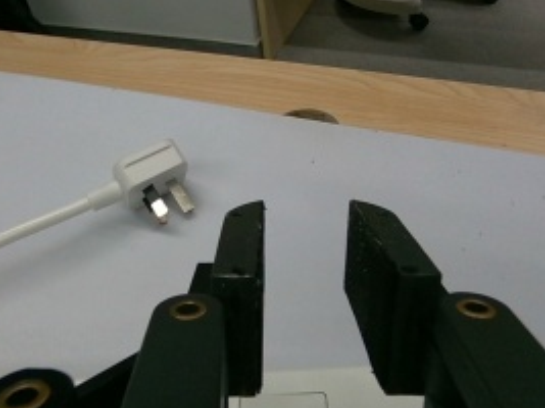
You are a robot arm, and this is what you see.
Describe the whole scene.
A black gripper reaches over a pale surface with a wood-coloured strip along its far side. A white three-pin plug with a white cable lies on the left, and part of a whitish object shows at the bottom edge. Beyond the table there is a grey floor with part of a wheeled chair base.
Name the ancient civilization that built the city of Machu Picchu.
The Inca civilization built Machu Picchu.
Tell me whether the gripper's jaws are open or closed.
The gripper's jaws are open, with a gap between them.
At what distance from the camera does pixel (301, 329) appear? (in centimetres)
19.4
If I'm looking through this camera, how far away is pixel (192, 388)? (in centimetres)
5.4
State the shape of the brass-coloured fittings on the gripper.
They are round rings.
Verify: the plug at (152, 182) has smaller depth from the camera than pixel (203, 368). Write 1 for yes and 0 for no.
0
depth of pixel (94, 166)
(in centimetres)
28.3
